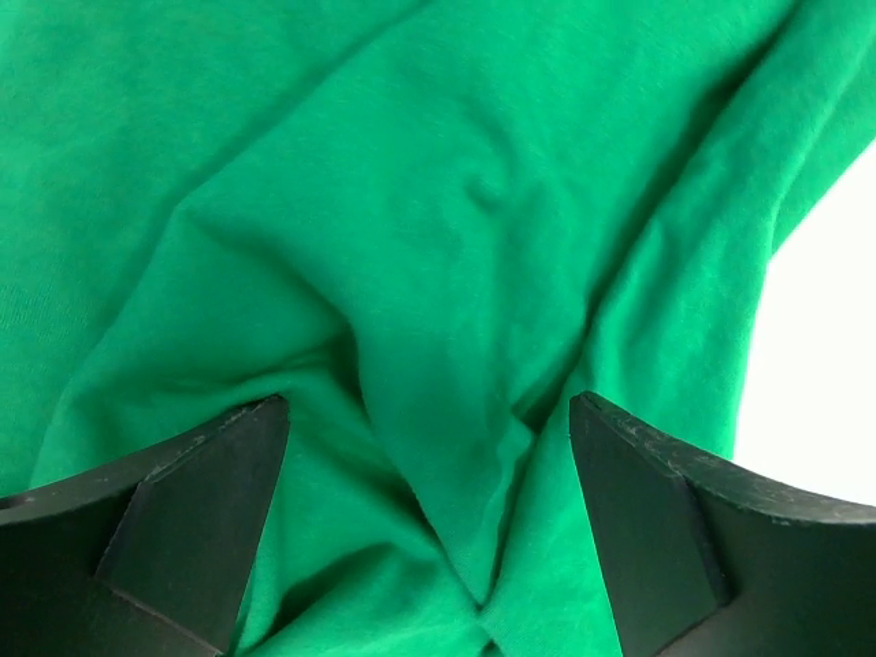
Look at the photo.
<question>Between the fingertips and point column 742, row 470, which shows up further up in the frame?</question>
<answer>the fingertips</answer>
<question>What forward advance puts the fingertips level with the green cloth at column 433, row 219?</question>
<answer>around 0.03 m</answer>
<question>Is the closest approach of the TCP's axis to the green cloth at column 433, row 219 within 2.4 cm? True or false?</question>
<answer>false</answer>
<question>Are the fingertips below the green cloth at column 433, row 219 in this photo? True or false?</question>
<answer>true</answer>
